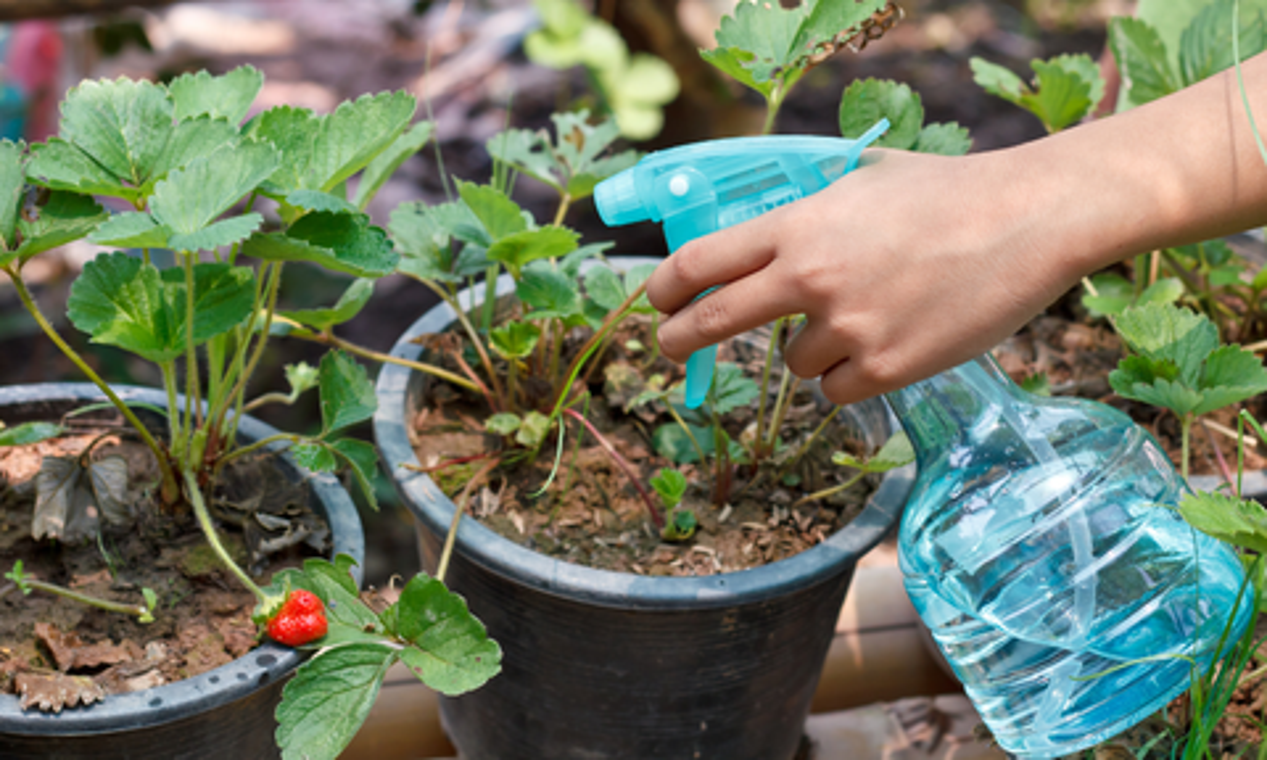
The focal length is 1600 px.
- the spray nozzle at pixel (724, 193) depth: 514 mm
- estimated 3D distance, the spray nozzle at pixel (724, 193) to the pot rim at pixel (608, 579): 140 mm
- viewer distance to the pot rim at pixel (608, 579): 553 mm
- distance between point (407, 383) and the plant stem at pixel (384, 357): 17 mm
